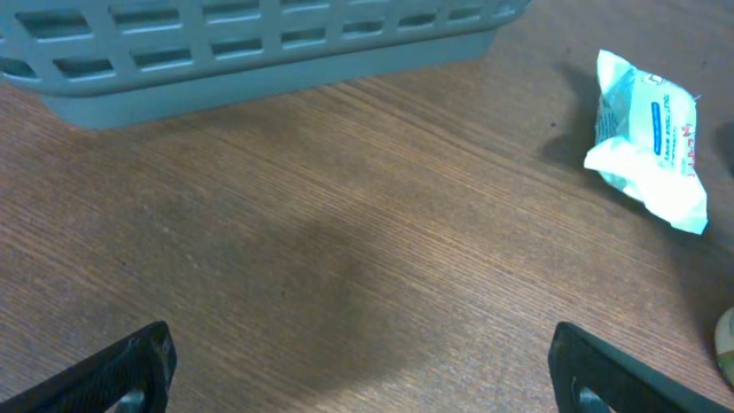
In the wrist camera image, what side-to-side and up-down translation aligns the tool tip with the package at (640, 156)? Report lengths in centimetres. Reply in plain English.
Answer: It needs 16.1 cm to the right and 0.8 cm up.
how far forward along the gripper's pointing direction is the package at (640, 156) relative to the finger tips
Report lengths in centimetres. Reply in plain English.
Answer: Still 13.8 cm.
